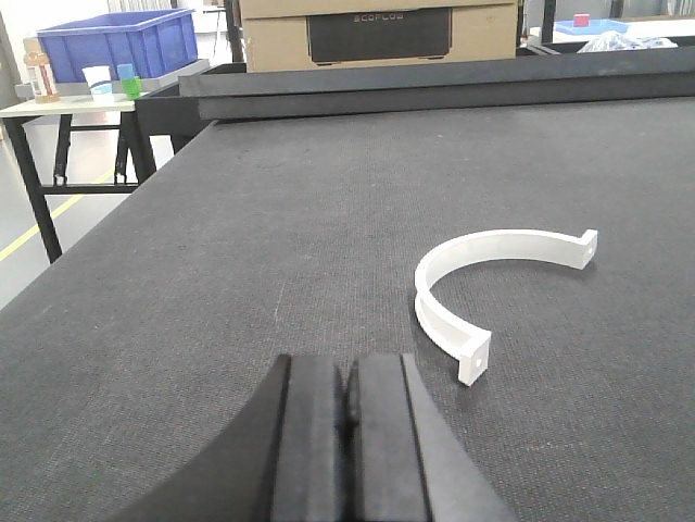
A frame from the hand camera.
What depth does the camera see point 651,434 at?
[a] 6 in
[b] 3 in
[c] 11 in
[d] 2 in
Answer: [c] 11 in
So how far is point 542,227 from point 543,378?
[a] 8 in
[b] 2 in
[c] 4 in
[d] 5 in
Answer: [a] 8 in
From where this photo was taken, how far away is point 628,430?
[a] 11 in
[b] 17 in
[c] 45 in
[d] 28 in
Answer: [a] 11 in
